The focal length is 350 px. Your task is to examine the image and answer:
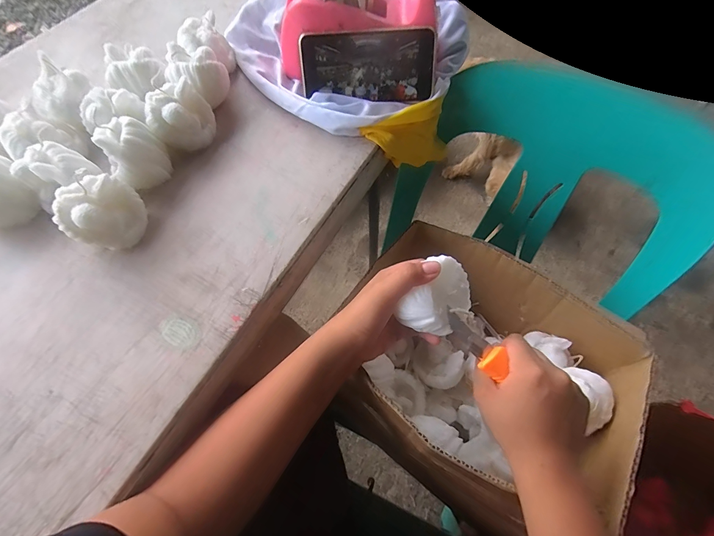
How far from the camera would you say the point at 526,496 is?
0.273m

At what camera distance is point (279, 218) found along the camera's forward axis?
0.369m

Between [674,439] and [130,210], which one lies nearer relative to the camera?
[130,210]

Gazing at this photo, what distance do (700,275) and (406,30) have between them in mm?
1227

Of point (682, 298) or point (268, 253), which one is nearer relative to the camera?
point (268, 253)

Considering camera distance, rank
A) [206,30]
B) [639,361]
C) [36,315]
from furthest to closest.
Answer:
[206,30]
[639,361]
[36,315]

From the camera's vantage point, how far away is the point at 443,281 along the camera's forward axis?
0.301 metres

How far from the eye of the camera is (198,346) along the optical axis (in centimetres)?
30.6

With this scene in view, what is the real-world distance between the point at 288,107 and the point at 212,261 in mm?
216

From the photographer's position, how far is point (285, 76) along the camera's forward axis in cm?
47.2

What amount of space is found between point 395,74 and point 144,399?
1.384ft

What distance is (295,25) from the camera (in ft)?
1.334

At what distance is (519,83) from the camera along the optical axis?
17.59 inches

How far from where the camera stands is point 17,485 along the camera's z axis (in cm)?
25.7

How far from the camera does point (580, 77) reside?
0.428 m

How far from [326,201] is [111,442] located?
28.2cm

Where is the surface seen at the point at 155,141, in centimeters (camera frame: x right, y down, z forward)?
(-21.5, -13.5, 37.5)

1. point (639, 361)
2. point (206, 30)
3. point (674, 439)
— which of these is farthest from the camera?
point (674, 439)

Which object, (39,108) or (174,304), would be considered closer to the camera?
(174,304)

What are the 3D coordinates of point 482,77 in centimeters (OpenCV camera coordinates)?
(15.8, -24.1, 44.4)

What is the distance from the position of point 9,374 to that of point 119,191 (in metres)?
0.178

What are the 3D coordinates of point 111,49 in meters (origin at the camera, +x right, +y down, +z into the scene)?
(-0.286, -0.255, 0.410)

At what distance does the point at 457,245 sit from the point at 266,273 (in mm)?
251
